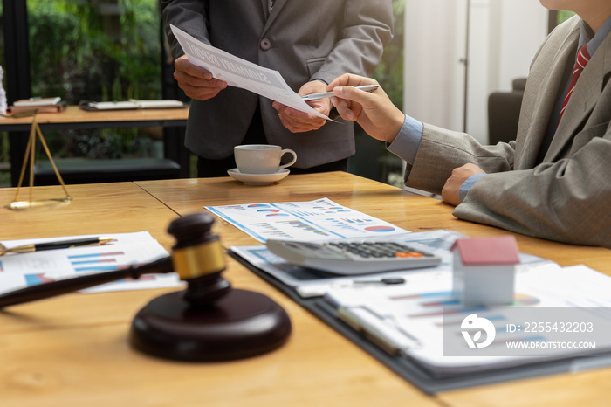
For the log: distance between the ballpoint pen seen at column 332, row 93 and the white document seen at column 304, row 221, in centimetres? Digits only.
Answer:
30.1
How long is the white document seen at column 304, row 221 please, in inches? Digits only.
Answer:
10.6
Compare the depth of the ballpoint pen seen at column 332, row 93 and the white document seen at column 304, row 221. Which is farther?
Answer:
ballpoint pen
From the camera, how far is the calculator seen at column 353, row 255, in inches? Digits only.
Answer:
43.3
